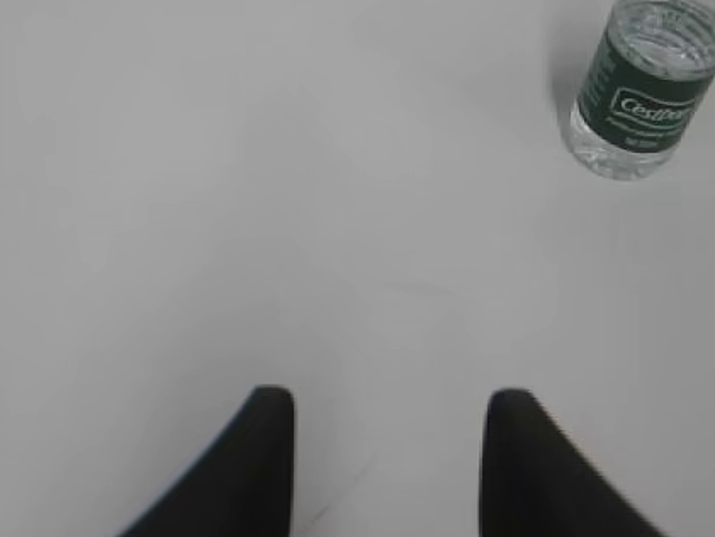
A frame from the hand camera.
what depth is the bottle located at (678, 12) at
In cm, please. 38.3 cm
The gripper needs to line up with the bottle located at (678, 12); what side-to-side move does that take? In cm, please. right: 13.1 cm
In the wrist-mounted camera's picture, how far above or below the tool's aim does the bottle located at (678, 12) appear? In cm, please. up: 1.8 cm
